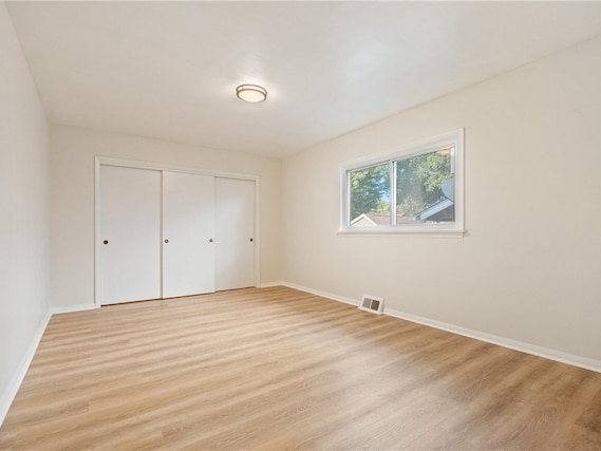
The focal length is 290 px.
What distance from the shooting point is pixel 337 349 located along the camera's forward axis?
2.61 m

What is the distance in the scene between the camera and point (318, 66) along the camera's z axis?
8.48ft

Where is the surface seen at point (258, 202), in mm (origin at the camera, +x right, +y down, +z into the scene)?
(-795, -442, 5653)

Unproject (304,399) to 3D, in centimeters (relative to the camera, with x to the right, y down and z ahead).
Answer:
(3, 108, 182)

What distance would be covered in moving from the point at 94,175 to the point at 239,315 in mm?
2822

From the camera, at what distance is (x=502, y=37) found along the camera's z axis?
2148 millimetres

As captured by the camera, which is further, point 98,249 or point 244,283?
point 244,283

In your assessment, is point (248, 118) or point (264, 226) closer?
point (248, 118)

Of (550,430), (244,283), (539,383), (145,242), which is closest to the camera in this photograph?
(550,430)

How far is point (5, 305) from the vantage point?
1.88 m

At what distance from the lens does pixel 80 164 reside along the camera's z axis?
13.6 ft

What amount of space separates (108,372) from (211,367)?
74 cm

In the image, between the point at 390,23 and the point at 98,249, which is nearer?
the point at 390,23

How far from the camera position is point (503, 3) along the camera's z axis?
184cm

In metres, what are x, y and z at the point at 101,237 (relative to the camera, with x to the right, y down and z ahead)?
(-2.80, 0.17, 4.29)

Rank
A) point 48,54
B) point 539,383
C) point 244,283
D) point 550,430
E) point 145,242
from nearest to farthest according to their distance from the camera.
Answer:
point 550,430 < point 539,383 < point 48,54 < point 145,242 < point 244,283

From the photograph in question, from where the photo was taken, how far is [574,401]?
1.72 meters

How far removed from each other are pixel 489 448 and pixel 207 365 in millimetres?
1884

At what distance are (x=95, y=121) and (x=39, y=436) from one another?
12.1 feet

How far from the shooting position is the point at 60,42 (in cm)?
233

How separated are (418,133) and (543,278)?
6.28 ft

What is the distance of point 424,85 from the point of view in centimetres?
286

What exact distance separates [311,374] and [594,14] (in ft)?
10.4
